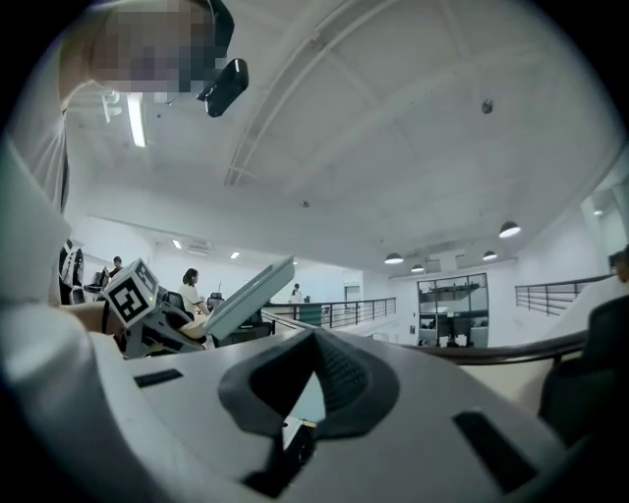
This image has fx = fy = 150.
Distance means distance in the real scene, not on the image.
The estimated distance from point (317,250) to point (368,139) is 2.57 m.
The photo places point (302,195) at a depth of 3.26 m.
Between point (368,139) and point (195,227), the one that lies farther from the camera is point (195,227).
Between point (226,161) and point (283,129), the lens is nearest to point (283,129).
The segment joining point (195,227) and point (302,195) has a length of 2.30 m.
